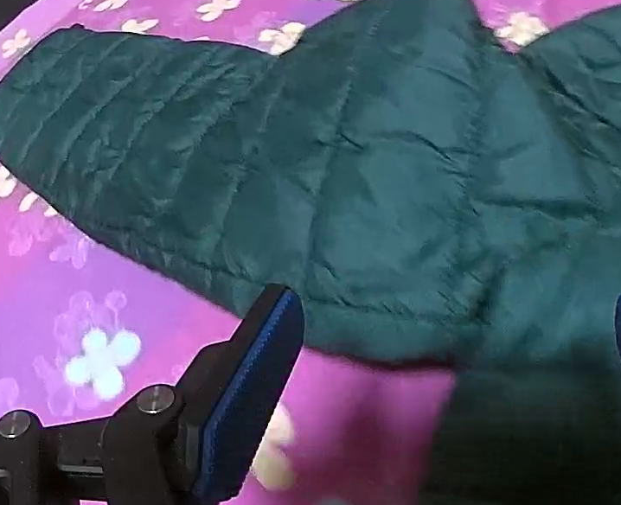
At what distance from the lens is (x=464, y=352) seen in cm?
16.5

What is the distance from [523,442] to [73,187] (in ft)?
0.828

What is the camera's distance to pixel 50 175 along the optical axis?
0.954 ft

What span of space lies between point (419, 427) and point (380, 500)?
32 mm

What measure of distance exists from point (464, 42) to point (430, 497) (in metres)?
0.171

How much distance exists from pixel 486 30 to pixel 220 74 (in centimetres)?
15.7

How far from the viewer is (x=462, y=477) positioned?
15.1 centimetres

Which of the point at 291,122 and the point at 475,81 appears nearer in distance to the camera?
the point at 475,81

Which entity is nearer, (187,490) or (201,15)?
(187,490)

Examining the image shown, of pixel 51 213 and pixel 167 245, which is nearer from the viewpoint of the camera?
pixel 167 245

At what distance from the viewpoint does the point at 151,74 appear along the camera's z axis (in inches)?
12.35

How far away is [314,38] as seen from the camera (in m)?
0.247

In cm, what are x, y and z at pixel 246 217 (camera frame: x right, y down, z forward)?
(-2.5, -1.3, 20.8)

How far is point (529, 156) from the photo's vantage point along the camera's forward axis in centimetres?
17.4

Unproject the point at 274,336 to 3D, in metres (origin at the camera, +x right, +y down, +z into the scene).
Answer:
(-0.008, 0.017, 0.108)

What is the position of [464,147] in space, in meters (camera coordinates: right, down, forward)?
(0.054, -0.037, 0.181)

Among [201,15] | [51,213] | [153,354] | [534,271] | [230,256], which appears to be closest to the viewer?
[534,271]

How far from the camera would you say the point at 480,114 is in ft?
0.603

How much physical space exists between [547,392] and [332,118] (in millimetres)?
126

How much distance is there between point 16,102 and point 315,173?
276mm

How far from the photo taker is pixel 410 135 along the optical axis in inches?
7.34

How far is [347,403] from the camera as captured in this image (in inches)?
7.89

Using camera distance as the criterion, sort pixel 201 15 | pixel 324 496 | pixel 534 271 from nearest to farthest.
pixel 534 271 → pixel 324 496 → pixel 201 15
